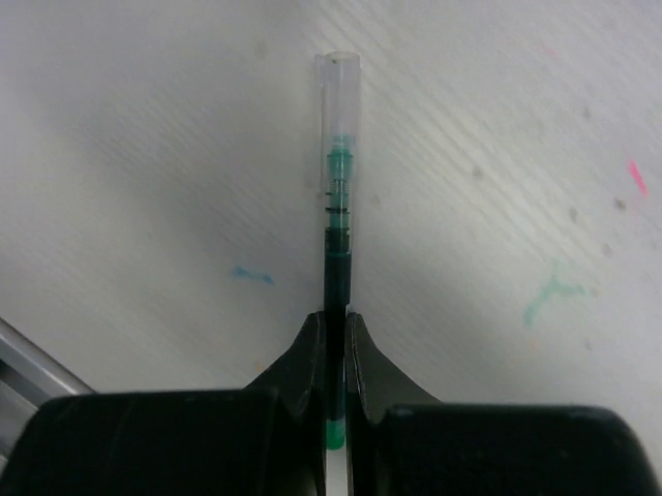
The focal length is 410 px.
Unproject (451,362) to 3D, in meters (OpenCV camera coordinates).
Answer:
(0.042, 0.041, 0.154)

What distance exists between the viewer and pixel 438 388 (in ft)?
0.511

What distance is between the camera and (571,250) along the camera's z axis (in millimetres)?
143

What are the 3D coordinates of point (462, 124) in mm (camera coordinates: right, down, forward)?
(42, -44, 138)

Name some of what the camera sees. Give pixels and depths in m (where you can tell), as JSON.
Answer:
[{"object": "clear cap", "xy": [338, 87]}, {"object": "green pen", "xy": [336, 221], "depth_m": 0.141}]

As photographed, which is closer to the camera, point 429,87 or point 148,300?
point 429,87

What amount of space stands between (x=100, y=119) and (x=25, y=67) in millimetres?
32

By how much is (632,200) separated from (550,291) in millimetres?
41

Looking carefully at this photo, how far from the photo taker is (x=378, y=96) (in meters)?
0.139

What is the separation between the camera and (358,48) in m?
0.136

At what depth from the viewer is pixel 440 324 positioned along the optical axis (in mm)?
151

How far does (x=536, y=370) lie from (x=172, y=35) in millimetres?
178

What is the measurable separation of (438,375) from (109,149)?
0.488 ft

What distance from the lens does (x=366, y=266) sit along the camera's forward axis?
0.490ft

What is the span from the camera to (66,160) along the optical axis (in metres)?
0.149

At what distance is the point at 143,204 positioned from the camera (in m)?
0.150
